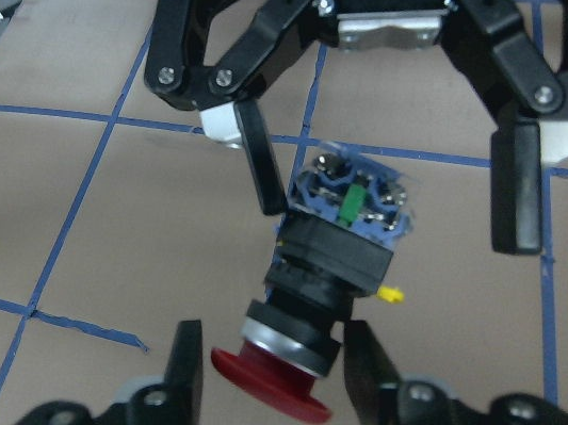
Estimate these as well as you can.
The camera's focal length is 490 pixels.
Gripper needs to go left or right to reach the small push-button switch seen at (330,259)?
Right
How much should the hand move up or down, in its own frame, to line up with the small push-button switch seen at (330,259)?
0.033 m up
